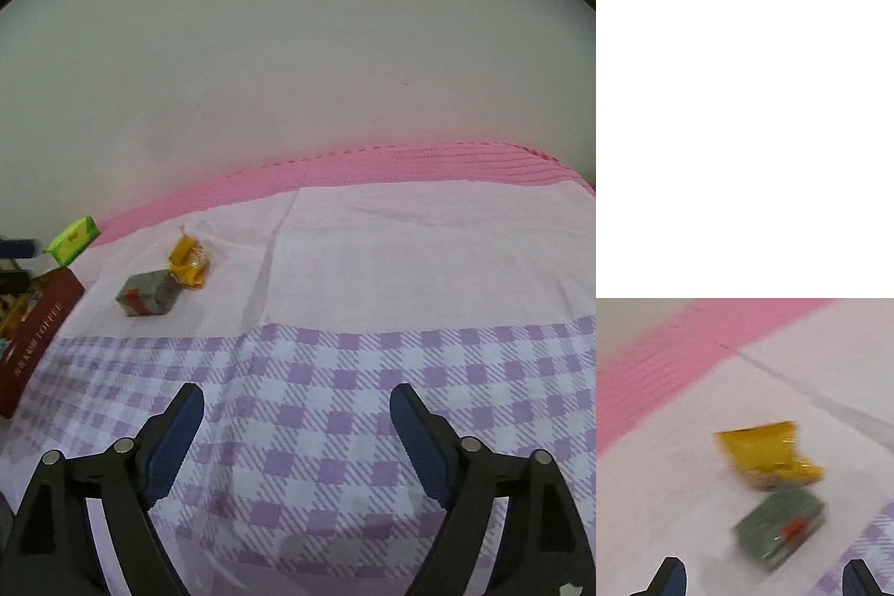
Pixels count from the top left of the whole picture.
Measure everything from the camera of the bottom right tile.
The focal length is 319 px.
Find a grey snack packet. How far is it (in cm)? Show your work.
Position in the image: (780, 527)
Edges: (759, 503), (800, 545)
Size in the image = √((800 - 759)² + (545 - 503)²) = 59 px
Actual size ≈ 4.2 cm
Depth = focal length · actual size / size in the image = 319 · 4.2 / 59 = 22.7 cm
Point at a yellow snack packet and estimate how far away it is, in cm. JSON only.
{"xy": [769, 454], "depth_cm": 24.5}
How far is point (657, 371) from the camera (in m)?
0.386
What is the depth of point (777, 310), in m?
0.432
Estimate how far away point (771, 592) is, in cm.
22.1
